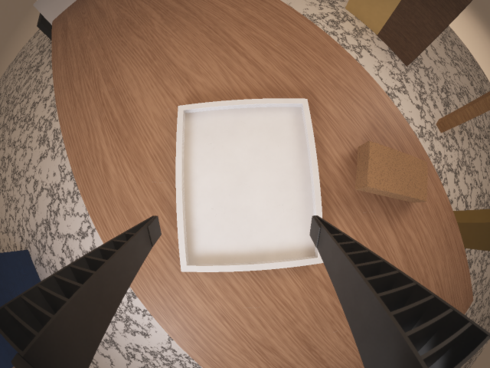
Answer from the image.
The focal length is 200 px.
Query: Which way is the surface at (x=101, y=172) from the hand, and how far along each of the hand's axes, in metres?
Result: 0.210 metres left, 0.012 metres up and 0.123 metres forward, gripper frame.
Query: Need depth of the tray seen at (x=246, y=185) from the camera. Report lengths in metres.
Result: The tray seen at (x=246, y=185) sits about 0.245 metres away.
Query: How far are the pincers' tips from the surface at (x=194, y=354), in metres?
Result: Approximately 0.245 metres.
Query: What left-right and up-down translation of the end effector aligns it with the surface at (x=437, y=294), leaving depth alone, in metres?
Result: Approximately 0.376 metres right and 0.197 metres down.
Query: Is the tray seen at (x=246, y=185) left or right of the gripper, and by how much, in metres?
Result: Something like 0.008 metres right.
